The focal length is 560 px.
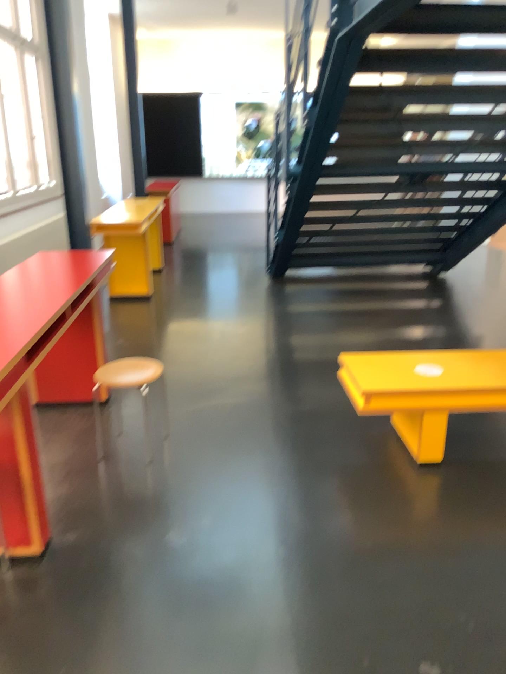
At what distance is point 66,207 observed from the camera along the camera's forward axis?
4.43 meters

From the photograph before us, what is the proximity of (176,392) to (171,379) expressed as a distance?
0.23 metres

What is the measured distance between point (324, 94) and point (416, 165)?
5.09ft

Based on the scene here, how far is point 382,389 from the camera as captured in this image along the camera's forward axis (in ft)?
8.92

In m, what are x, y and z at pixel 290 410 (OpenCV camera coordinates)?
(0.24, 0.51, 3.51)

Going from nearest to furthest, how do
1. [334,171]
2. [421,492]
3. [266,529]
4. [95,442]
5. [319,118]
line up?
1. [266,529]
2. [421,492]
3. [95,442]
4. [319,118]
5. [334,171]

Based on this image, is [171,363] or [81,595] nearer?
[81,595]

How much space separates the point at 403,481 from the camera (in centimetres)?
274

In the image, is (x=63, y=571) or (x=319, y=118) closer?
(x=63, y=571)

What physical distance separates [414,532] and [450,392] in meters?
0.71

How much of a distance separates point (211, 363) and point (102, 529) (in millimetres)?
1985

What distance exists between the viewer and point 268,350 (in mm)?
4523

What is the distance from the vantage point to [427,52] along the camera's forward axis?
11.0 feet

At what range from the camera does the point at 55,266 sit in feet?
10.6

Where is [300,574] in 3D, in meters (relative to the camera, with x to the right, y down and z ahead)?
(0.19, 0.94, 2.15)

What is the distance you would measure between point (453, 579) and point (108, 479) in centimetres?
163

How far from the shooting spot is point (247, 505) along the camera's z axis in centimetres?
257

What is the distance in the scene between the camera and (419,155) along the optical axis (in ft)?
14.9

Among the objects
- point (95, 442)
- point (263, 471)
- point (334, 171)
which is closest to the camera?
point (263, 471)

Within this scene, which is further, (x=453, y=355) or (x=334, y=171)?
(x=334, y=171)

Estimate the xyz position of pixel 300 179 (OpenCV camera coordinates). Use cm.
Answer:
(39, -122, 453)

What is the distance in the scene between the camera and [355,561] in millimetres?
2215

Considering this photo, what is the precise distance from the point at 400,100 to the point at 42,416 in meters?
3.17
